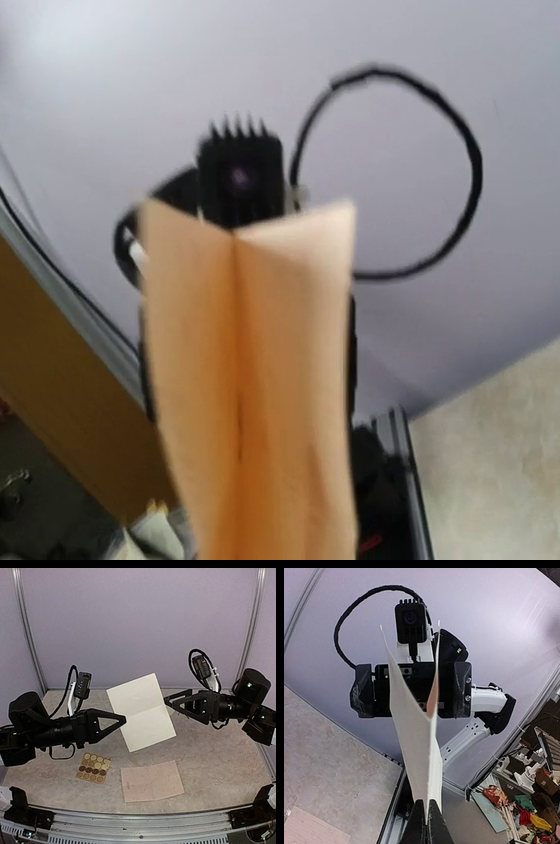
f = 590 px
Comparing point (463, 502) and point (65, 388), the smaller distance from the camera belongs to point (463, 502).
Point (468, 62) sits 0.681 m from the camera.
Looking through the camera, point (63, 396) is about 1.593 m away.
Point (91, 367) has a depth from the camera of 1.574 m.
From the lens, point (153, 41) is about 0.707 m away.
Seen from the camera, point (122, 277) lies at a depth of 0.808 m.
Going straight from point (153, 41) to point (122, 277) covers 0.316 m.
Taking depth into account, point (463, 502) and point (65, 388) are 1.266 m apart.
